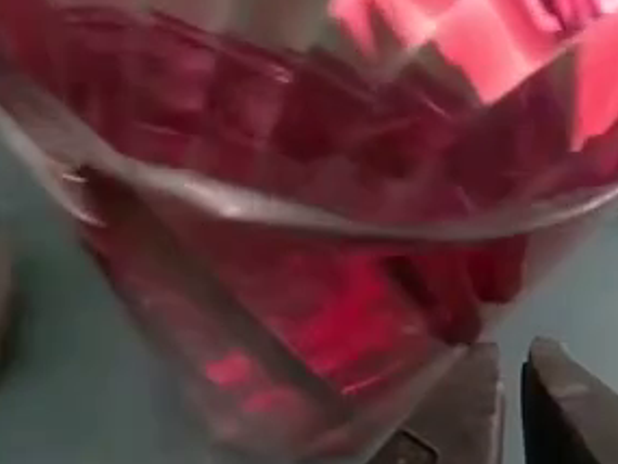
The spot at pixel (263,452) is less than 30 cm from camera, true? Yep.
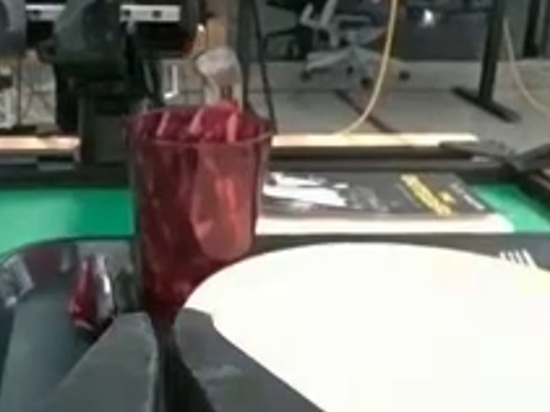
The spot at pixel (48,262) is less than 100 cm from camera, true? Yep.
